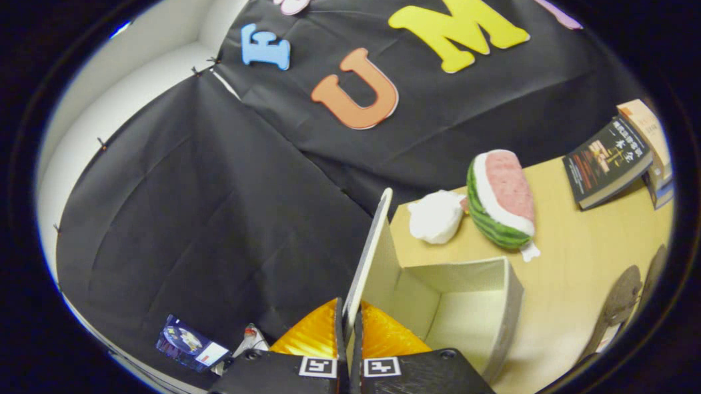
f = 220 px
### Is the spot at (213, 269) nearer the camera than the spot at (376, 75), or is it the reverse?
spot at (376, 75)

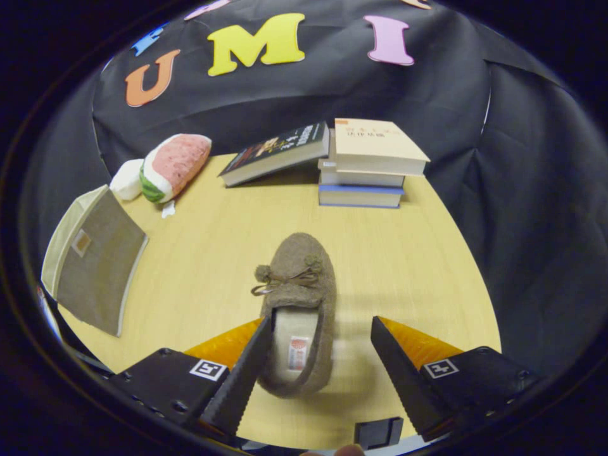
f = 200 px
### Is the spot at (257, 115) nearer the camera than the spot at (263, 187), or is it the reverse?
spot at (263, 187)

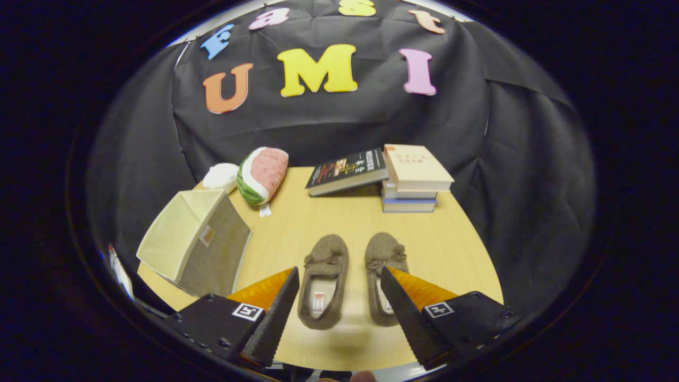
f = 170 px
### Is the spot at (483, 220) nearer the camera than the spot at (242, 259), or is it the reverse?
spot at (242, 259)

